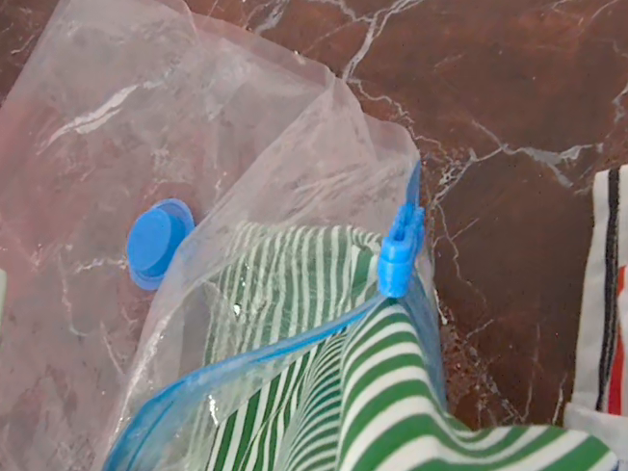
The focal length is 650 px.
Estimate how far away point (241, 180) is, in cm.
36.5
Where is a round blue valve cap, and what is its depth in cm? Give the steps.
Location: (162, 226)
Edges: (132, 279), (177, 200)
Size in the image = √((177 − 132)² + (279 − 200)²) = 91 px
Physical size ≈ 5.1 cm
Depth = focal length × physical size / size in the image = 650 × 5.1 / 91 = 36.4 cm
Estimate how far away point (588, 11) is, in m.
0.31
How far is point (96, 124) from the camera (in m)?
0.46
